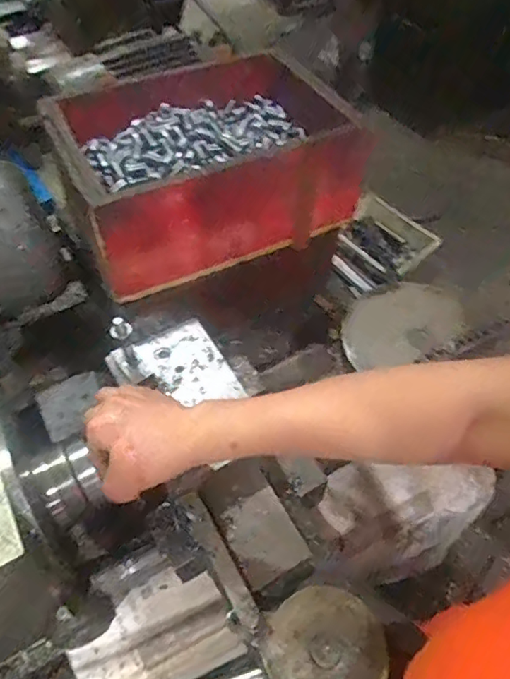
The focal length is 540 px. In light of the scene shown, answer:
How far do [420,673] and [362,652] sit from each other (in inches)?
3.07

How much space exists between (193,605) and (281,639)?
186 mm

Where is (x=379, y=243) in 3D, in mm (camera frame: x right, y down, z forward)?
(226, -174, 985)

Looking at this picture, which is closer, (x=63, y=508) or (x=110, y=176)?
(x=63, y=508)

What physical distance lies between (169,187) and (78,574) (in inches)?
15.73

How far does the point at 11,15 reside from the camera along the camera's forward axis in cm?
111.5

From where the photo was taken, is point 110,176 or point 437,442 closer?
point 437,442

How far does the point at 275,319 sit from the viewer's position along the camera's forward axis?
0.866m

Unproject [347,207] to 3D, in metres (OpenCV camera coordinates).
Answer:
(0.128, -0.183, 0.755)

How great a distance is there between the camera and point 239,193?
2.059ft

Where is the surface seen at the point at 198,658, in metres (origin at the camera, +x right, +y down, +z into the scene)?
(-0.064, 0.365, 0.620)

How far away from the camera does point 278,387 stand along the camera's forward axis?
26.42 inches

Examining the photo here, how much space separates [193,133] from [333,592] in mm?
561

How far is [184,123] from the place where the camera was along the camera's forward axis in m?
0.712

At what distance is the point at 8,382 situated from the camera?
69.9 centimetres

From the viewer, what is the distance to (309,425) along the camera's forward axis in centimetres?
38.7

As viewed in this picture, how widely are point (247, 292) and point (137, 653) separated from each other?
0.510 m

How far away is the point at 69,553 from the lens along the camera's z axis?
1.726 ft

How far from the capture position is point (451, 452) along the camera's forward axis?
1.175 ft

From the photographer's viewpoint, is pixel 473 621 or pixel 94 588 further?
pixel 94 588

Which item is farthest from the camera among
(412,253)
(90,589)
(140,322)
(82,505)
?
(412,253)

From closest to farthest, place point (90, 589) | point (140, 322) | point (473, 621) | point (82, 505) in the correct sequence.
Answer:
point (473, 621) → point (82, 505) → point (90, 589) → point (140, 322)

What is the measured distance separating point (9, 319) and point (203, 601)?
1.374 ft
